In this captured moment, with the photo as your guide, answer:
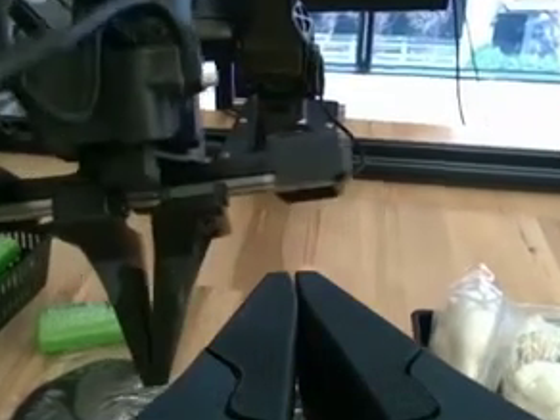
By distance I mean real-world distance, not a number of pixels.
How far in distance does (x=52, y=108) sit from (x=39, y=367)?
26.9 centimetres

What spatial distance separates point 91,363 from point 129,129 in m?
0.253

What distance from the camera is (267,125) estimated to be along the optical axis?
0.697 m

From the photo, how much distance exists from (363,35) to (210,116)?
2827 mm

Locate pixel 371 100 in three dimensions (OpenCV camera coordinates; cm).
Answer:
(46.6, -56.6, 323.0)

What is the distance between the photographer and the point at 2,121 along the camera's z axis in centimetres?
74.2

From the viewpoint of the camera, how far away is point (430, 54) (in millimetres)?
3474

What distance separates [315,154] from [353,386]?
19.2 centimetres

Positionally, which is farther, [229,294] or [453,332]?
[229,294]

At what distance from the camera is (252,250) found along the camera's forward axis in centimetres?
56.9

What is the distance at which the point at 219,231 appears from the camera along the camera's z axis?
11.27 inches

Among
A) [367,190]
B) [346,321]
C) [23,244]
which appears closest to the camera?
[346,321]

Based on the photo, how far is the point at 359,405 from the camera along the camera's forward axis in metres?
0.069

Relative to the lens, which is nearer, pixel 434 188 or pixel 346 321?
pixel 346 321

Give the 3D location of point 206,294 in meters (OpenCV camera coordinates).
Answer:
(-0.061, 0.068, 0.509)

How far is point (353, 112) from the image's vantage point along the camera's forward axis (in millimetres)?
3088

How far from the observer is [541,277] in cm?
54.4
